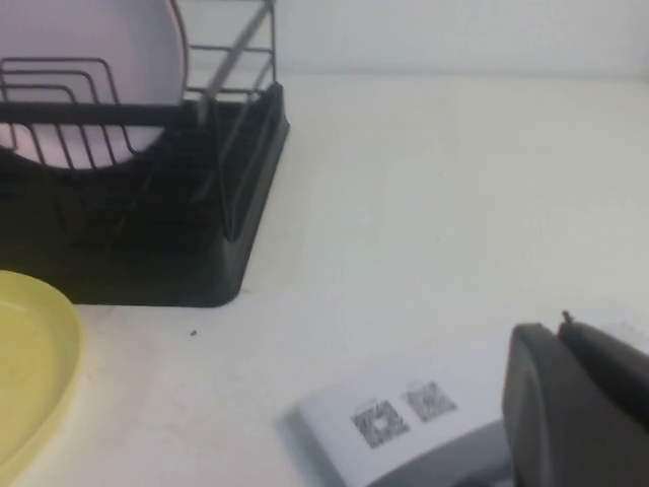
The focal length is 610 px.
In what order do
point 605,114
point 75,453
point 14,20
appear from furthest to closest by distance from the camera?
point 605,114 > point 14,20 > point 75,453

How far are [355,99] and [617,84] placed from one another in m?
0.297

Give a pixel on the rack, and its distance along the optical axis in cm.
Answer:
[153,233], 37.6 cm

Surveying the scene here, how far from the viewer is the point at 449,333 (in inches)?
13.80

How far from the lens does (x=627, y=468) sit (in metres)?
0.066

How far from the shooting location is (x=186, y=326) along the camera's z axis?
361 mm

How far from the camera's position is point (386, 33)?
71.8 centimetres

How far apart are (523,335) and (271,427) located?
0.681ft

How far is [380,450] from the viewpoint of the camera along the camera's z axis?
0.273 meters

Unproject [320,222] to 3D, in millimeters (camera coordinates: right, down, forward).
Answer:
(3, -21, 457)

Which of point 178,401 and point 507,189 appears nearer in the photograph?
point 178,401

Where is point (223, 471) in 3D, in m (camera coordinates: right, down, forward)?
(-0.041, 0.099, 0.276)

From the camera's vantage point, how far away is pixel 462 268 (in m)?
0.404

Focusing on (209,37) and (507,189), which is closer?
(507,189)

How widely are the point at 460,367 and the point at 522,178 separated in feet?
0.810

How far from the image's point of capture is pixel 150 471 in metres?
0.278

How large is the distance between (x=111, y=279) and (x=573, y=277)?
289 mm

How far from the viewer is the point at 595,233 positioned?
17.27 inches
